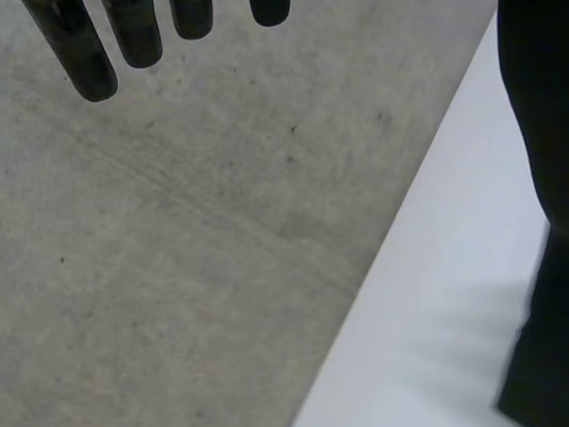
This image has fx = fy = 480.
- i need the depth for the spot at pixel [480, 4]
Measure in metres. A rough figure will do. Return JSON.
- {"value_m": 0.69}
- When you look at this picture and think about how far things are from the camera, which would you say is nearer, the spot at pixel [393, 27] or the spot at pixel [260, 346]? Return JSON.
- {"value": "spot at pixel [260, 346]"}
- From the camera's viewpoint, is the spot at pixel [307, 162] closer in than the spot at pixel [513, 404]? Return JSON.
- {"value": false}
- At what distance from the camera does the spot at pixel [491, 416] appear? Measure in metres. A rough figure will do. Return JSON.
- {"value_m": 0.26}
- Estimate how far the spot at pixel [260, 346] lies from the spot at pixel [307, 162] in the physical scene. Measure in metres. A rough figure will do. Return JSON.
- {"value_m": 0.23}
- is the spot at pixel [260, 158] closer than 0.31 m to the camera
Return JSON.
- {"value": false}
